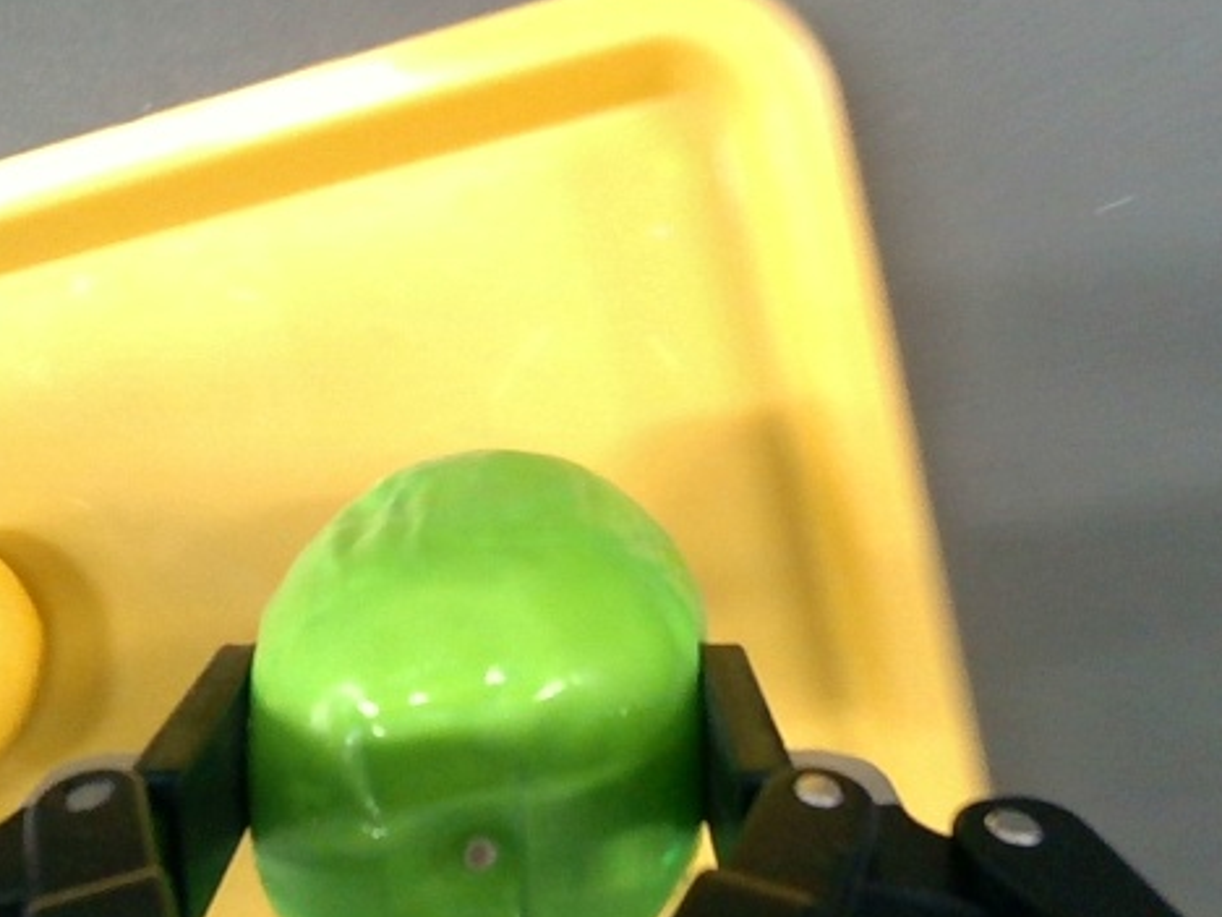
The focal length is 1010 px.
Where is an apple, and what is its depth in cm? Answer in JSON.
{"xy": [473, 717], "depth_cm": 12.6}
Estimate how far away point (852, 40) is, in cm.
23.7
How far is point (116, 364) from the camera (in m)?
0.271
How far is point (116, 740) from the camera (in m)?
0.287
